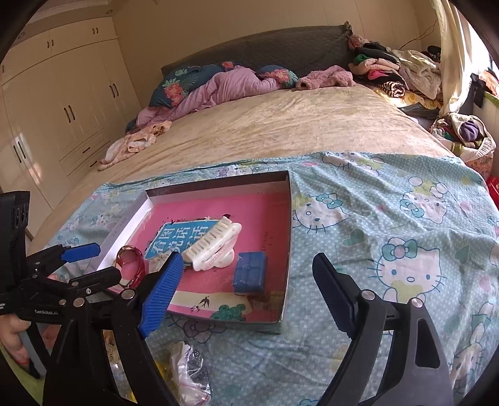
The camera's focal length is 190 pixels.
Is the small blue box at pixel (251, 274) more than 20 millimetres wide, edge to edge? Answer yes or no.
yes
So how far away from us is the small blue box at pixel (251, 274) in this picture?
177 millimetres
